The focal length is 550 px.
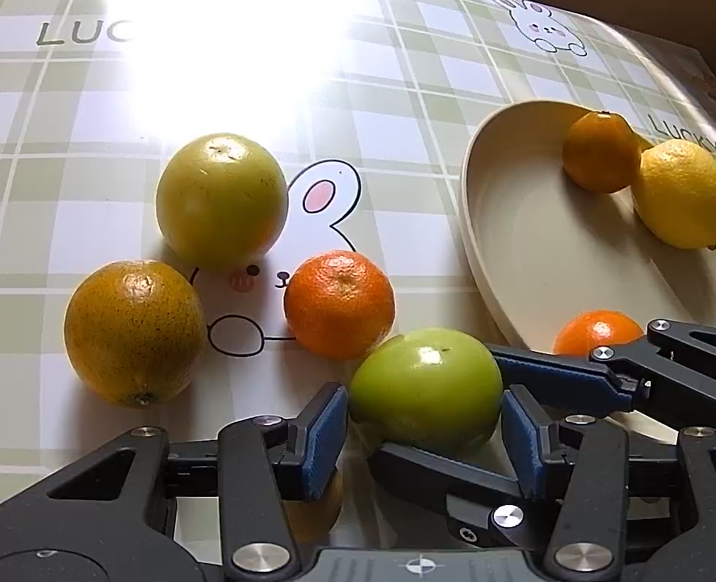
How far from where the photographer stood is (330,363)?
18.8 cm

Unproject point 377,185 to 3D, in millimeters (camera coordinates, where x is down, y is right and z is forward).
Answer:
(-46, 8, 235)

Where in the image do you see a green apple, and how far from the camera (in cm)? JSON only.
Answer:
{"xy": [426, 388], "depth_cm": 13.9}

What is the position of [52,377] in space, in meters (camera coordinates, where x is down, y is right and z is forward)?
(0.028, -0.098, 0.154)

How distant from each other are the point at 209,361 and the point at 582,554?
5.47 inches

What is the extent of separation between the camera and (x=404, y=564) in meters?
0.062

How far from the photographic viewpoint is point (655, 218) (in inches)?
10.14

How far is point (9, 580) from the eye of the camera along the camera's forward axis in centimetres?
5.2

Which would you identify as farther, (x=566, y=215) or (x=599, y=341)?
(x=566, y=215)

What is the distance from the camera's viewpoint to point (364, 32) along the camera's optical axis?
29.1 centimetres

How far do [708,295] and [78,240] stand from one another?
0.308m

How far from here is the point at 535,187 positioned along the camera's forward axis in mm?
260

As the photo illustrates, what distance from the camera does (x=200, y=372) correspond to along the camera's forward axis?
17.2 centimetres

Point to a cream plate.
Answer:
(478, 226)

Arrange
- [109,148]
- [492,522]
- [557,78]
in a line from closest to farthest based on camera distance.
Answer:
[492,522] → [109,148] → [557,78]

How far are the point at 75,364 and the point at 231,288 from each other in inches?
2.64

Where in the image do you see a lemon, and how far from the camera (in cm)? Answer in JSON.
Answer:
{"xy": [683, 193], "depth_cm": 24.1}

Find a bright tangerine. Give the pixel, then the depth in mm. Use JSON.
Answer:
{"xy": [340, 305], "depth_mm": 169}

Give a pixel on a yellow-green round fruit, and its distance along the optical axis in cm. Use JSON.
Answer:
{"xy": [221, 201], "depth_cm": 16.3}

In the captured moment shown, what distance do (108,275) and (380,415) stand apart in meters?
0.083

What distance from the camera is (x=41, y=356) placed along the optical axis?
15.6cm

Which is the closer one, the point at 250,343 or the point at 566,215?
the point at 250,343
